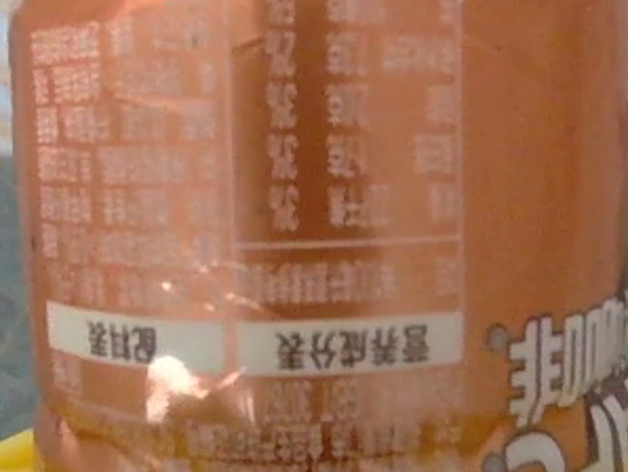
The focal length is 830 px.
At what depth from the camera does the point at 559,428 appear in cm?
6.1

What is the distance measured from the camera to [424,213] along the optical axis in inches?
2.15

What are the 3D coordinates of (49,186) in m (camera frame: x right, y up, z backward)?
(-0.019, 0.004, -0.061)

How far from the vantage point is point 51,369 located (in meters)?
0.064

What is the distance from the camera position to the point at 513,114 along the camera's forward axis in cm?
5.7

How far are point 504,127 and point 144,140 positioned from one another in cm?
2.5

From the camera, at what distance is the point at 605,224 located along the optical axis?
0.064 m

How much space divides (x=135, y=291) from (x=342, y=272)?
14 mm

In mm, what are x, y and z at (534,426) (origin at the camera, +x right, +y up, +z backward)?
(16, -14, -60)

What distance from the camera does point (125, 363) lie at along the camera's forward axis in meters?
0.058

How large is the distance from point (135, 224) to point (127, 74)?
0.010 meters

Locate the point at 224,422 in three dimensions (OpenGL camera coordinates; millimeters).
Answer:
(-6, -12, -56)

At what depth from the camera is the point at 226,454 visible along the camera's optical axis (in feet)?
0.184

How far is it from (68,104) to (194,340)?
1.9 centimetres

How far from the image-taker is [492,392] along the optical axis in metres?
0.058

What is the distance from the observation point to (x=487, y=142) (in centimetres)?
5.6

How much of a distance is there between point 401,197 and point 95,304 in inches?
0.90
